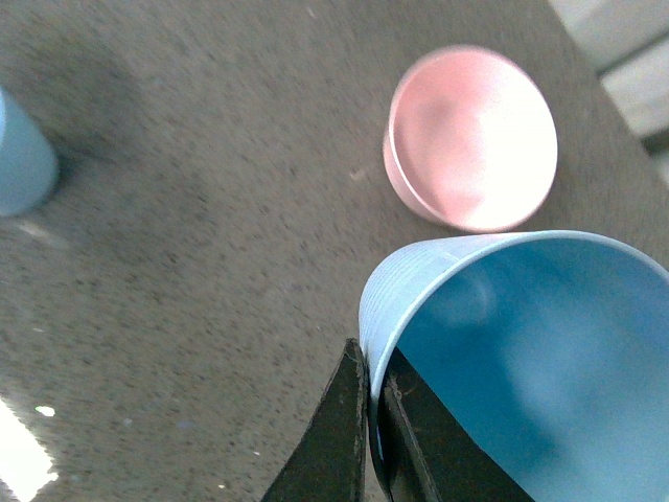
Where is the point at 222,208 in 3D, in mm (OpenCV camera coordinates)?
(-72, -30, 265)

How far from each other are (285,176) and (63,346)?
0.548 ft

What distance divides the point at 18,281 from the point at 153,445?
0.122m

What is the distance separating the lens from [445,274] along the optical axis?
0.263 ft

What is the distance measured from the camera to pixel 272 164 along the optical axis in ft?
0.905

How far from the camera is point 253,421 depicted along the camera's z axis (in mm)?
259

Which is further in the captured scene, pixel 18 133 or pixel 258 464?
pixel 258 464

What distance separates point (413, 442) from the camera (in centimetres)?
6.8

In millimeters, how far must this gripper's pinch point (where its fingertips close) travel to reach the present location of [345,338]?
180

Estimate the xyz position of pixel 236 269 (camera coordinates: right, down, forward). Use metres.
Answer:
(-0.062, 0.008, 0.264)

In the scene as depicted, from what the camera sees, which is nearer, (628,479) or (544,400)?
(628,479)

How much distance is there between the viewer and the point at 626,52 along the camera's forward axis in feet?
1.102

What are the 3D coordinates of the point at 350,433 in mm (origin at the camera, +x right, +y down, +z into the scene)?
(3, 29, 69)

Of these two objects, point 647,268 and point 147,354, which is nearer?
point 647,268

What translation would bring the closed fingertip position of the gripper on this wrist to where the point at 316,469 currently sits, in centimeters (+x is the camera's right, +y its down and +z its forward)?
(-1.1, 0.9, -3.9)

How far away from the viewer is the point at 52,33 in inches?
9.87

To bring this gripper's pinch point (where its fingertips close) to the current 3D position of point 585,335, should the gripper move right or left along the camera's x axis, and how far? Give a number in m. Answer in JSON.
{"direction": "right", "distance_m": 0.071}

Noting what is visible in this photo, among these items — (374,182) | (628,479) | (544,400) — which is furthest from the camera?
(374,182)

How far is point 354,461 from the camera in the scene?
6.3 cm

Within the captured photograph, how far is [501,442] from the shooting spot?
0.141 m

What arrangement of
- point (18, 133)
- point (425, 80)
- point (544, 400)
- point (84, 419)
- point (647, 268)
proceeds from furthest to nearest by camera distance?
point (425, 80), point (84, 419), point (18, 133), point (544, 400), point (647, 268)

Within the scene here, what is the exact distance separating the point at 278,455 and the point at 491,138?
0.263 meters

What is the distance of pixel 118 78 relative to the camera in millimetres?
258

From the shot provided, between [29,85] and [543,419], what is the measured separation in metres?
0.314

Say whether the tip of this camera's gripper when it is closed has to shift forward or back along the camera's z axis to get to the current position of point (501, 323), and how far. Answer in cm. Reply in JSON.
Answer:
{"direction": "forward", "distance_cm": 6.0}

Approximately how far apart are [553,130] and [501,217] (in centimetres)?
6.7

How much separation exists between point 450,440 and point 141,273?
0.229 m
